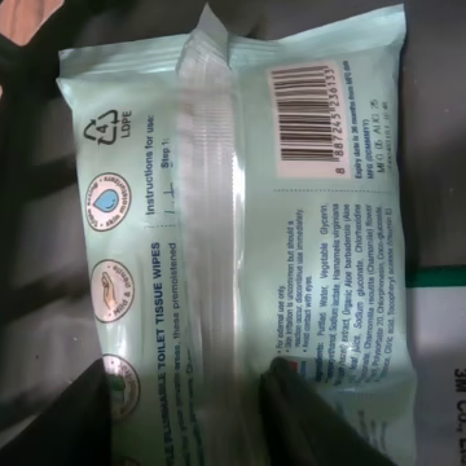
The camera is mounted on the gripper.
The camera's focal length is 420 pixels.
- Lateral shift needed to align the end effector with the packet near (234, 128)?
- right by 0.01 metres
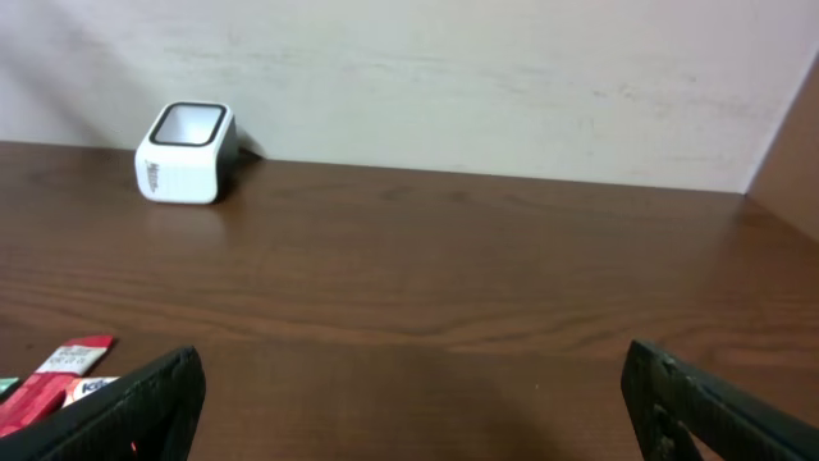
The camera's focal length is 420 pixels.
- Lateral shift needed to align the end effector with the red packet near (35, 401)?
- left by 0.22 metres
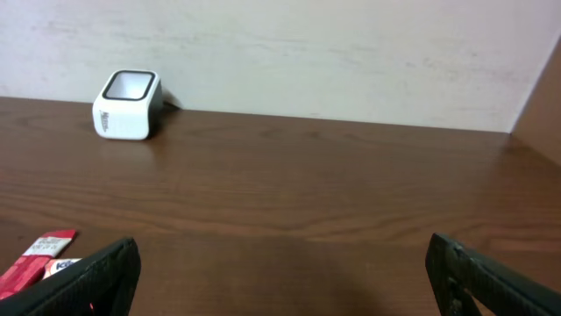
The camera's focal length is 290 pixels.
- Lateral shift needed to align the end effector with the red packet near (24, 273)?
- left by 0.22 metres
